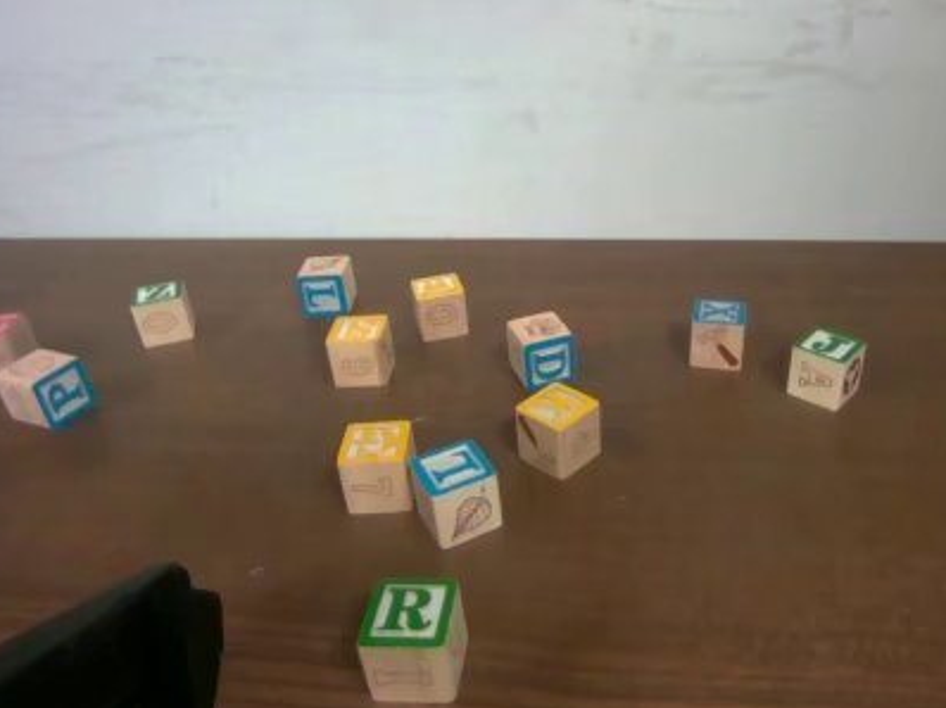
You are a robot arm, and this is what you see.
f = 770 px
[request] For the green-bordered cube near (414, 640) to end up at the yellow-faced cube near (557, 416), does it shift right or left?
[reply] right
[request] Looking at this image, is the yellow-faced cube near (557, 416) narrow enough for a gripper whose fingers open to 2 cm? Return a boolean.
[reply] false
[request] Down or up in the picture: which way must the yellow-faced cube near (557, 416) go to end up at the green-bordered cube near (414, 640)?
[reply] down
